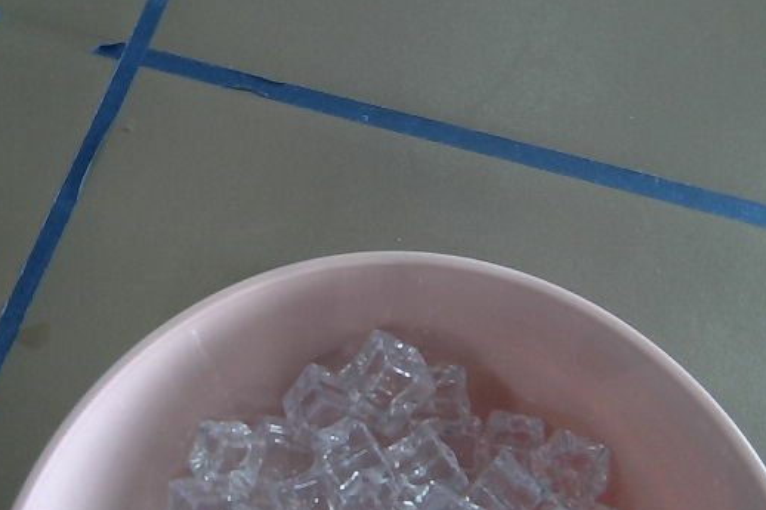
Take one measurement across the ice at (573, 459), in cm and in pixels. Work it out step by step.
True size: about 2.0 cm
Opposite edges: (559, 494), (582, 438)
Size in the image = sqrt((582 - 559)^2 + (494 - 438)^2) = 61 px
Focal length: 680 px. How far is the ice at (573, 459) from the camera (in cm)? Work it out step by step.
Distance from the camera = focal length * true size / size in the image = 680 * 2.0 / 61 = 22.3 cm
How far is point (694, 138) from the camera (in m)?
0.299
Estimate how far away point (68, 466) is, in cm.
18.1
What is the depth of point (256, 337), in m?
0.210
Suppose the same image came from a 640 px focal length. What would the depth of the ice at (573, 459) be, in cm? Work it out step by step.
Distance from the camera = focal length * true size / size in the image = 640 * 2.0 / 61 = 21.0 cm
